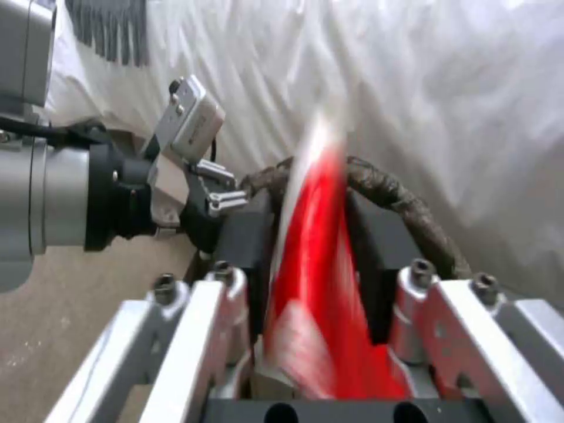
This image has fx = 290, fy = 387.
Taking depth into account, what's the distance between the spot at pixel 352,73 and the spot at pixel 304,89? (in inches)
about 2.7 inches

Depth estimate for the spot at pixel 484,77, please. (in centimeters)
about 24.5 centimeters

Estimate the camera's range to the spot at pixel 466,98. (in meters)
about 0.254 meters

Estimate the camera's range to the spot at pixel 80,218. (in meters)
about 0.236 meters

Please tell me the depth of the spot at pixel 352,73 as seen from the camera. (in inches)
about 12.7 inches

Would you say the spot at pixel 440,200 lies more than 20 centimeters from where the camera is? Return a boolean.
true

